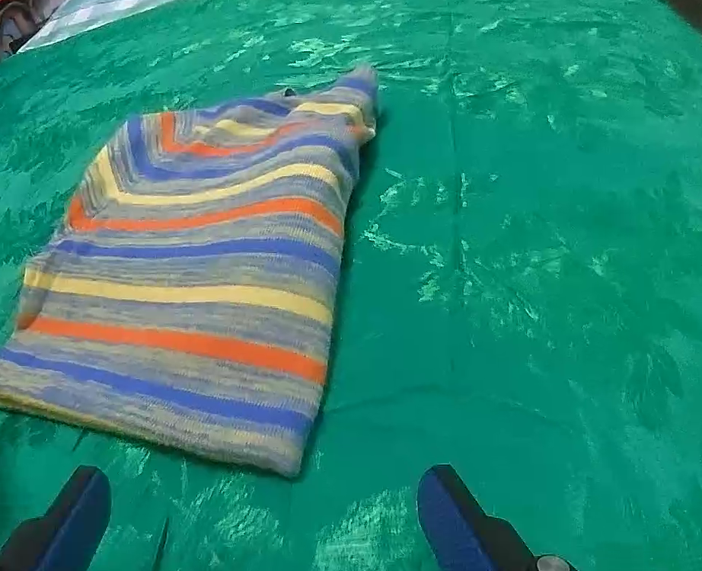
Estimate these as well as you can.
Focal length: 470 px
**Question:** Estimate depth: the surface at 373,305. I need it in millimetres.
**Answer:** 236 mm

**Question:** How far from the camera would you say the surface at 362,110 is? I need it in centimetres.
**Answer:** 32.4 cm

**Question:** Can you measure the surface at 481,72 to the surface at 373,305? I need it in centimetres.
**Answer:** 29.4 cm

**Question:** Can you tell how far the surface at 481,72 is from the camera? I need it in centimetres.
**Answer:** 40.5 cm

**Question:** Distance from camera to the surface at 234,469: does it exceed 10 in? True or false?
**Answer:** false

